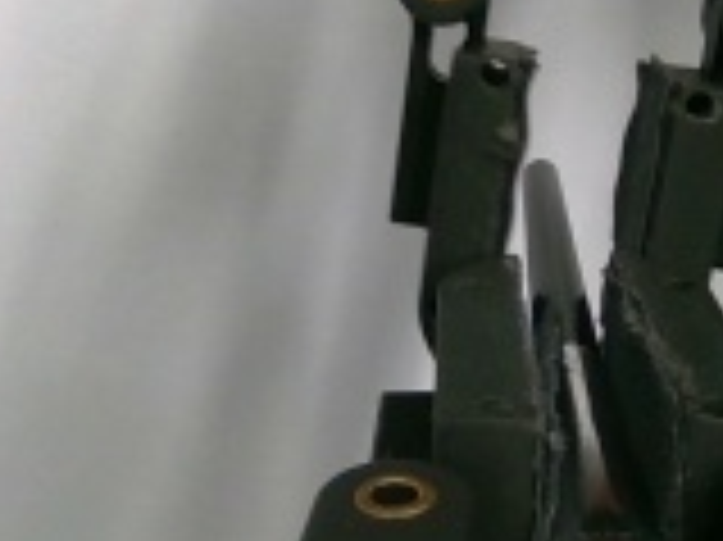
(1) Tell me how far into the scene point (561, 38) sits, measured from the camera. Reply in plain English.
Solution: Roughly 258 millimeters.
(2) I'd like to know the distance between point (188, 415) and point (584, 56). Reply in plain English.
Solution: They're about 135 millimeters apart.
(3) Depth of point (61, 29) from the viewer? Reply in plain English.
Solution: The depth is 259 millimeters.
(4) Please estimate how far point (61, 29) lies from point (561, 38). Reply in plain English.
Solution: 128 millimeters
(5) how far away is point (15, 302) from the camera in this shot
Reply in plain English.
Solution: 228 millimeters, roughly.
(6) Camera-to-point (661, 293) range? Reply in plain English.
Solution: Estimated at 91 millimeters.
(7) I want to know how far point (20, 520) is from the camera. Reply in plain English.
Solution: 208 millimeters from the camera.
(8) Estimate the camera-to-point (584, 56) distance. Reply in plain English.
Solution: Estimated at 255 millimeters.
